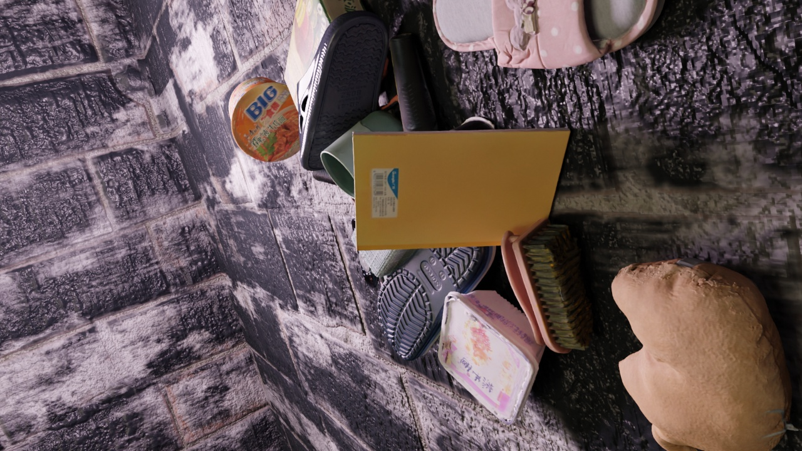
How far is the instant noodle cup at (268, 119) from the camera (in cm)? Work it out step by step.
Endpoints: (265, 77), (265, 162)
Actual size ≈ 16.1 cm
Size in pixels = 162 - 77 = 85 px
Focal length ≈ 570 px
Depth = focal length · actual size / size in pixels = 570 · 16.1 / 85 = 108.0 cm
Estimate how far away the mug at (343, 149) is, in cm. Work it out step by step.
Endpoints: (387, 112), (335, 184)
Actual size ≈ 12.4 cm
Size in pixels = √((387 - 335)² + (184 - 112)²) = 89 px
Depth = focal length · actual size / size in pixels = 570 · 12.4 / 89 = 79.4 cm
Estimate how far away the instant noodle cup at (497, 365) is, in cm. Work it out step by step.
Endpoints: (443, 306), (532, 384)
Actual size ≈ 14.9 cm
Size in pixels = √((532 - 443)² + (384 - 306)²) = 118 px
Depth = focal length · actual size / size in pixels = 570 · 14.9 / 118 = 72.0 cm
